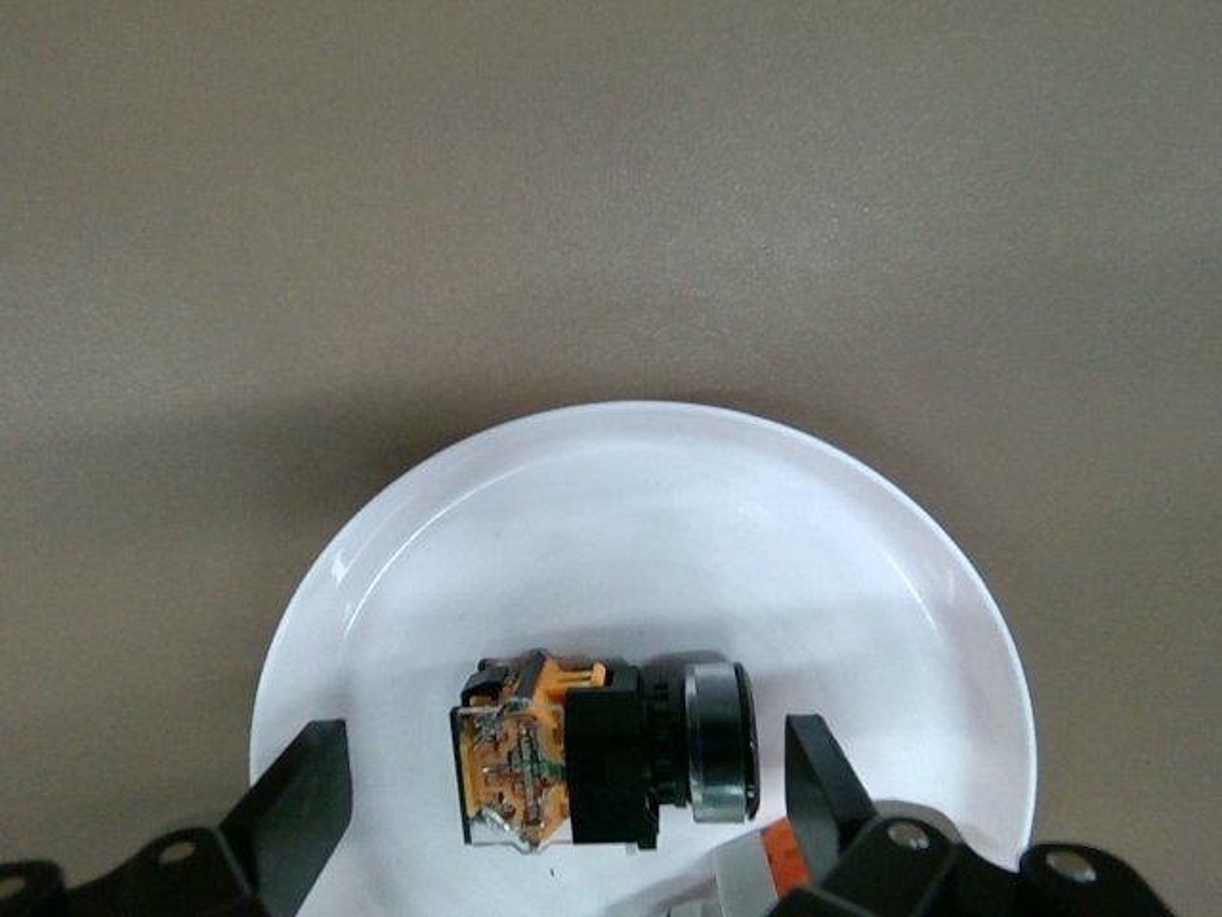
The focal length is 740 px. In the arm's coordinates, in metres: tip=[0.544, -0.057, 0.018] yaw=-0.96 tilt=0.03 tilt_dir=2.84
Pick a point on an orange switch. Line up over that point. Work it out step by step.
Orange switch: pixel (602, 753)
Where the gripper would land: (567, 725)
Offset right in the picture ≈ 0.007 m
Offset up in the picture ≈ -0.005 m
Picture right, in the arm's axes = (cos(yaw), sin(yaw)) = (cos(-0.96), sin(-0.96)) = (0.574, -0.819)
Picture up, in the arm's axes = (-sin(yaw), cos(yaw)) = (0.819, 0.574)
Move = offset right × picture right + offset up × picture up = 0.007 × (0.574, -0.819) + (-0.005) × (0.819, 0.574) = (0.000, -0.009) m
Target = tip + move = (0.544, -0.057) + (0.000, -0.009) = (0.544, -0.066) m
Length of the move = √(0.000² + (-0.009)²) = 0.009 m
Already lined up (within 0.02 m)? 0.009 < 0.02, so yes
